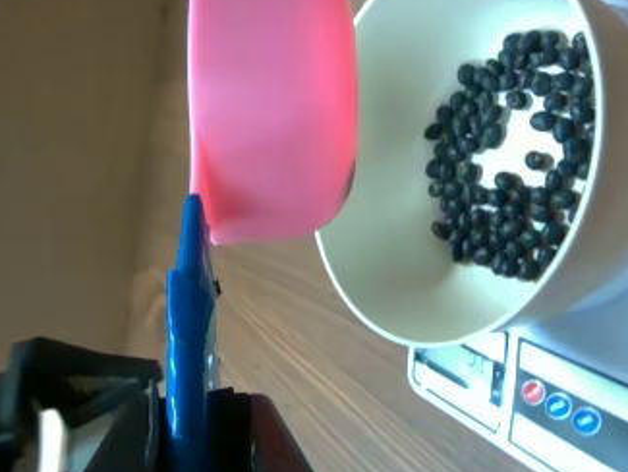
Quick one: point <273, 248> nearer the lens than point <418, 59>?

no

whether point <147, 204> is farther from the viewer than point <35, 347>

yes

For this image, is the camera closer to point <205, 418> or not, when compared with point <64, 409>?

yes

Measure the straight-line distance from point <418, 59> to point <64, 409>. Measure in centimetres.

27.6

